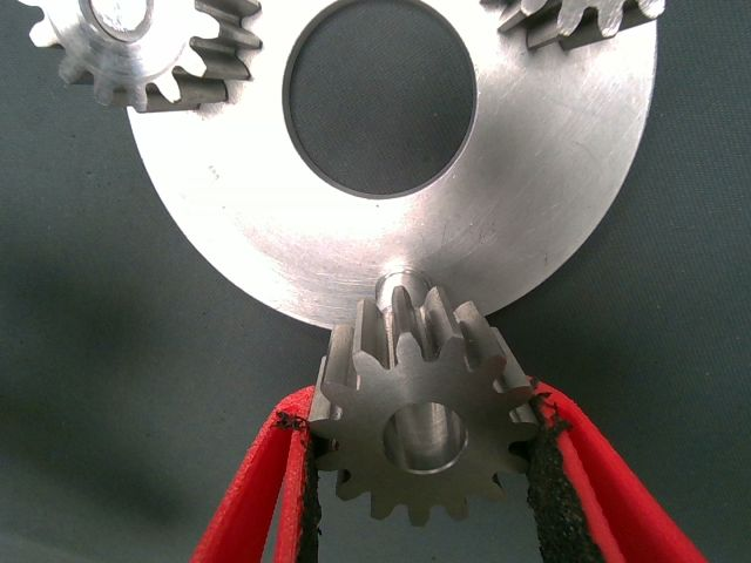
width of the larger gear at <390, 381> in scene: 39 mm
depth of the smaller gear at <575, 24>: 85 mm
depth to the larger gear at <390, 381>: 76 mm
